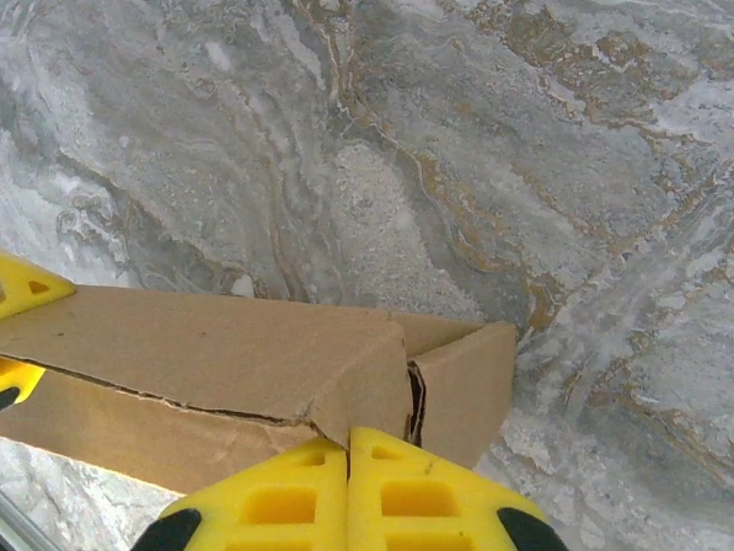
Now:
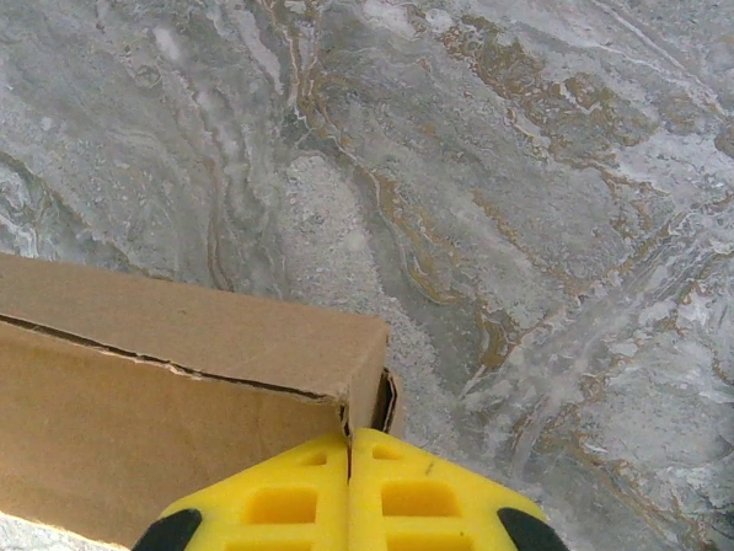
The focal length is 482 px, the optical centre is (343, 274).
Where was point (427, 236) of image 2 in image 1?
[469, 209]
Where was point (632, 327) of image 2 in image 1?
[679, 280]
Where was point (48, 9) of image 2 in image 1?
[115, 38]
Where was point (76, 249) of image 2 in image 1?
[159, 249]
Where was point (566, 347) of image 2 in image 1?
[612, 304]
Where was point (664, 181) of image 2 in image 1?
[707, 131]
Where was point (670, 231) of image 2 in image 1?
[715, 181]
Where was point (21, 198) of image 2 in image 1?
[110, 209]
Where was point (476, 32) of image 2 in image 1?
[504, 5]
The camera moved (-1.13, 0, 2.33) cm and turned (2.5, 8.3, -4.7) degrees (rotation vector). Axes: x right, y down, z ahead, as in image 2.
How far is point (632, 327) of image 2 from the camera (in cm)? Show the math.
Match in image 1: (679, 280)
Lens distortion: small
With the camera's turn undone = (679, 280) rotated by (-2.5, -8.3, 4.7) degrees = (583, 322)
Shift in x = 583 - 632 = -49 px
Pixels from centre = 583 - 343 = 240 px
Depth = (focal length × move right - pixels from centre × move ahead) / shift = (482 × (-1.13) - 240 × 2.33) / (-49) = (-544.66 - 559.2) / (-49) = -1103.86 / (-49) = 22.5 cm
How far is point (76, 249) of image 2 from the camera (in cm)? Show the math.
Match in image 1: (159, 249)
Lens distortion: small
With the camera's turn undone = (159, 249) rotated by (-2.5, -8.3, 4.7) degrees = (76, 250)
Shift in y = 250 - 249 = 1 px, too small to triangulate
Depth by eye ≈ 33.8 cm
